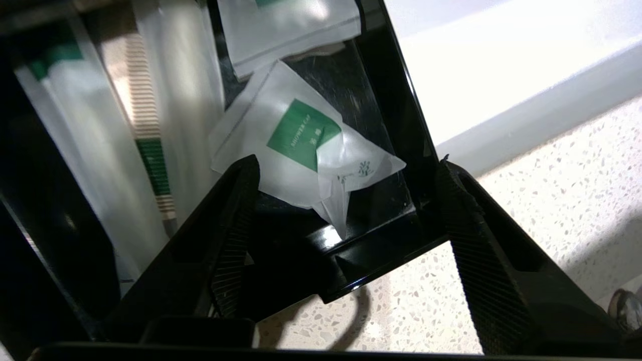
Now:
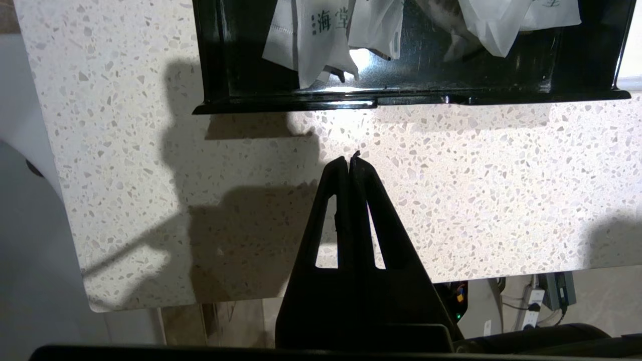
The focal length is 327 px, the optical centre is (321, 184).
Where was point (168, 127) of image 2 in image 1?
out of view
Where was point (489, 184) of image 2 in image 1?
[406, 308]
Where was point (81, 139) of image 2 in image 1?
out of view
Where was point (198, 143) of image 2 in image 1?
out of view
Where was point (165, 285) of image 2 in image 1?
out of view
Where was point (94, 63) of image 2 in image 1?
out of view
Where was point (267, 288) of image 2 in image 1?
out of view
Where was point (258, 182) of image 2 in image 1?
out of view
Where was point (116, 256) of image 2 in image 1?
out of view
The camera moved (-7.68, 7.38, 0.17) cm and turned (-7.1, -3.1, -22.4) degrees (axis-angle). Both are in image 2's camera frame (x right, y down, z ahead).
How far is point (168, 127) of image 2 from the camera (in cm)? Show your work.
Match in image 1: out of view, so can't triangulate
Estimated depth: about 19.4 cm
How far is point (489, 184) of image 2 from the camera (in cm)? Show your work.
Match in image 1: (406, 308)
Lens distortion: small
Without the rotation = (406, 308) rotated by (7.1, 3.1, 22.4) degrees = (376, 291)
Parallax in x = 376 - 489 = -113 px
Pixels from centre = 376 - 321 = 55 px
Depth = (focal length * move right - pixels from centre * move ahead) / parallax = (327 * (-7.68) - 55 * 0.17) / (-113) = (-2511.36 - 9.35) / (-113) = -2520.71 / (-113) = 22.3 cm
